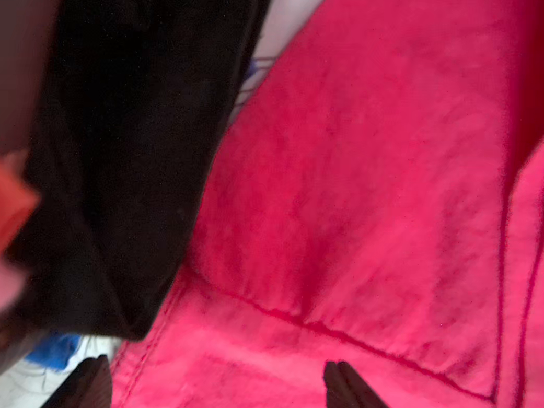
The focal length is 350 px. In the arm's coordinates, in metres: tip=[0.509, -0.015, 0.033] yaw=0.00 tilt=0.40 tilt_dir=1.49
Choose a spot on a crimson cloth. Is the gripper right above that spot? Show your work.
Crimson cloth: pixel (458, 226)
Spot straight below the gripper: (218, 343)
Gap right in the image ≈ 0.073 m
Gap up in the image ≈ 0.035 m
Image right, in the arm's axes = (cos(yaw), sin(yaw)) = (cos(0.00), sin(0.00)) = (1.000, 0.000)
Image up, in the arm's axes = (-sin(yaw), cos(yaw)) = (0.000, 1.000)
Move = gap right × image right + gap up × image up = 0.073 × (1.000, 0.000) + 0.035 × (0.000, 1.000) = (0.073, 0.035) m
New position = tip + move = (0.509, -0.015) + (0.073, 0.035) = (0.582, 0.020) m
Length of the move = √(0.073² + 0.035²) = 0.081 m
Lined up (within 0.02 m)? 0.081 ≥ 0.02, so no
